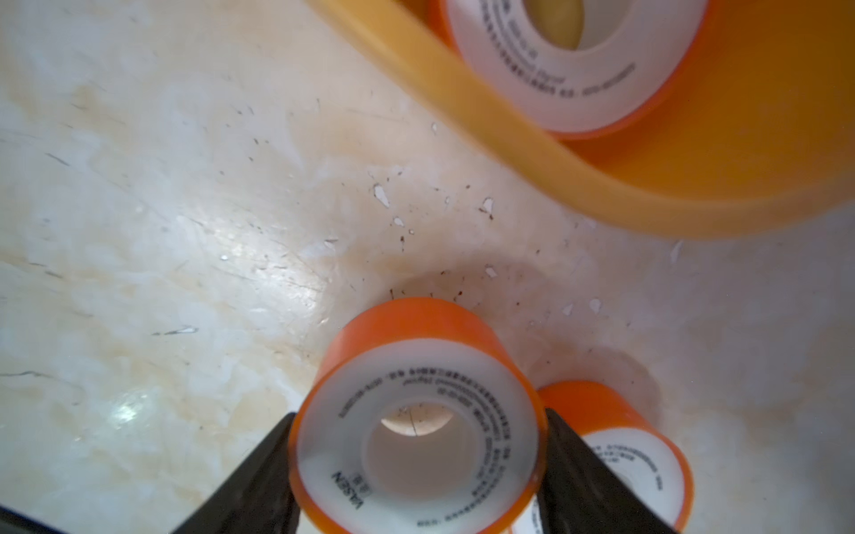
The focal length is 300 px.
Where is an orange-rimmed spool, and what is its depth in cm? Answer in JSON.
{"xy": [415, 341], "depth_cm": 8.3}
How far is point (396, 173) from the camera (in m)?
0.107
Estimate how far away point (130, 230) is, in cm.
10.5
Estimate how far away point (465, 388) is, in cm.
8.8
